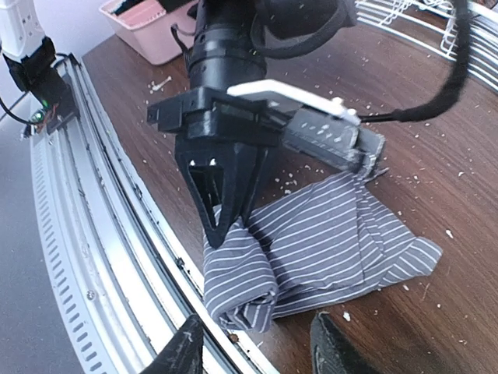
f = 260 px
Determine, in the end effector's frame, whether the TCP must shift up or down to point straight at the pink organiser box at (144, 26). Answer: up
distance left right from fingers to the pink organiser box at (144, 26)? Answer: left 15.4 cm
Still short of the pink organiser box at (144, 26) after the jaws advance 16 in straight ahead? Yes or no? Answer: no
